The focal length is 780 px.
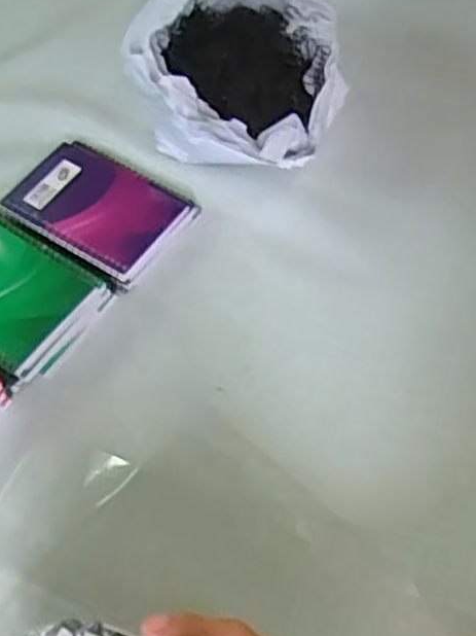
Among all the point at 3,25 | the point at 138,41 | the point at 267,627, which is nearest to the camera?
the point at 267,627

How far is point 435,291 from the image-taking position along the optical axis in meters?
0.574

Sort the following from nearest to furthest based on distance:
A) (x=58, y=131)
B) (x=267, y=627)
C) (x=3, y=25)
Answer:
(x=267, y=627)
(x=58, y=131)
(x=3, y=25)

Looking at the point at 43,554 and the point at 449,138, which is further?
the point at 449,138

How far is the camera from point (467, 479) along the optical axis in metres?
0.501

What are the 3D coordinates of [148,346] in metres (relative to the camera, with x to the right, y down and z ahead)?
(-0.062, 0.019, 0.545)

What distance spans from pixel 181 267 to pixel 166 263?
12 millimetres

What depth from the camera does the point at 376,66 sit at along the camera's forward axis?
70.6 centimetres

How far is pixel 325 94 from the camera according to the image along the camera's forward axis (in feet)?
1.925

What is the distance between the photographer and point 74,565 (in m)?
0.464

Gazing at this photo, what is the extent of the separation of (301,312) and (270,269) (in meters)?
0.044

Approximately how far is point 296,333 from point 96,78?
1.083ft

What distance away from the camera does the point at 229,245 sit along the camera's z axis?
23.37 inches

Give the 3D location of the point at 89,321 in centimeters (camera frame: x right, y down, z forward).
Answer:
(-10.3, 0.2, 54.0)

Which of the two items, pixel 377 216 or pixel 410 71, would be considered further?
pixel 410 71

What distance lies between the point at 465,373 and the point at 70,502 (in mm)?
270

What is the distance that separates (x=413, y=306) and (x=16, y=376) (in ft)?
0.919

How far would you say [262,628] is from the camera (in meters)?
0.457

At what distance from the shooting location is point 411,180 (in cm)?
63.3

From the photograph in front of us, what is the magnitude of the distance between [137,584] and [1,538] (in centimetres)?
8.5

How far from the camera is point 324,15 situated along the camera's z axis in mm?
614

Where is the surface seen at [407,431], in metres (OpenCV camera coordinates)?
(0.108, 0.071, 0.517)

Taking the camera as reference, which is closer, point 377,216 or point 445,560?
point 445,560
